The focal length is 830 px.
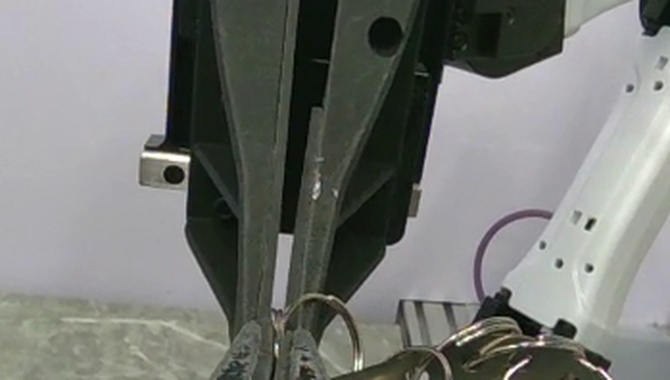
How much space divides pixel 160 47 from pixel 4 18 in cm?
13.7

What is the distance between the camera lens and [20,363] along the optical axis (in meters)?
0.663

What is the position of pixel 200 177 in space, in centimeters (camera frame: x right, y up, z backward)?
(-3.6, 0.3, -21.9)

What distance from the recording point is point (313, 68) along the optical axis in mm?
188

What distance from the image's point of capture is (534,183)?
2.620 feet

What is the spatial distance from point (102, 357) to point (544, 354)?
381mm

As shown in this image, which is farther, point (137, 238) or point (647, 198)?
point (137, 238)

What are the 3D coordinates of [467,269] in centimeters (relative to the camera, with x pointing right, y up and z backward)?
(13.2, -8.0, -82.8)

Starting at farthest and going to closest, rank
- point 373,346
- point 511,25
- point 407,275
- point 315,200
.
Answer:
point 407,275
point 373,346
point 511,25
point 315,200

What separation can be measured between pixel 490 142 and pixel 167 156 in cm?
58.5

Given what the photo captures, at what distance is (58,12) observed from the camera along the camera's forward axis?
725 millimetres

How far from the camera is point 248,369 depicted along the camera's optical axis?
0.116 m

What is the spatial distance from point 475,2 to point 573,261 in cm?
23.9

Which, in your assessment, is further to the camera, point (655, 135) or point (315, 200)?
point (655, 135)

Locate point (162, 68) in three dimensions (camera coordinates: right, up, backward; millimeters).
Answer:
(-154, 108, -743)

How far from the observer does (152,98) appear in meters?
0.753

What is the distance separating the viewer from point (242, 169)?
0.173 meters

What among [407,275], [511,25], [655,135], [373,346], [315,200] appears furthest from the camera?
[407,275]

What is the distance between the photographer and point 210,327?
29.66 inches

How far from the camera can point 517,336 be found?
1.588ft

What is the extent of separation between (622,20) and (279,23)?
631mm

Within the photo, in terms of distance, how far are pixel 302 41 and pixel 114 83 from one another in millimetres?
592

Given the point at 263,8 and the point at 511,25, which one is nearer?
the point at 263,8
